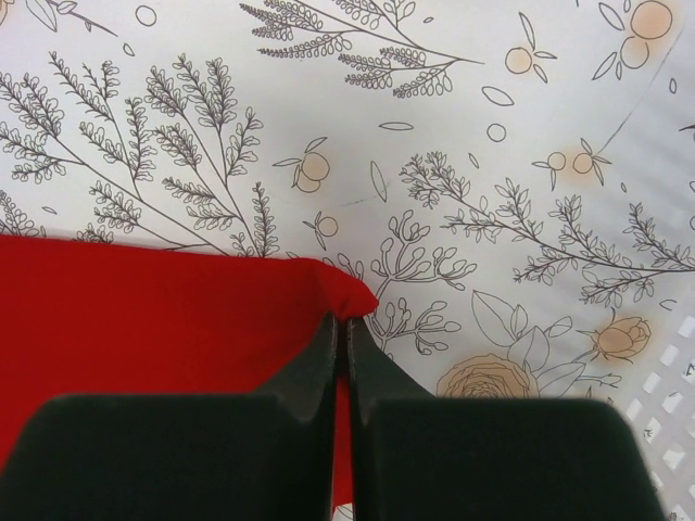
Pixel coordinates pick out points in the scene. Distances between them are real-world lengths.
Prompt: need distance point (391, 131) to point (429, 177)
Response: 2.0 centimetres.

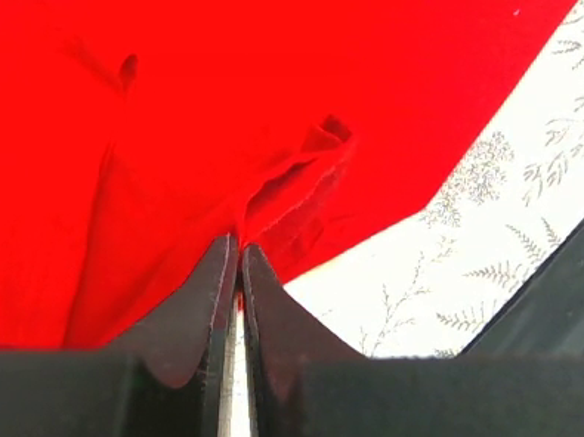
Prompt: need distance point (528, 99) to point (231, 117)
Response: 19.6 centimetres.

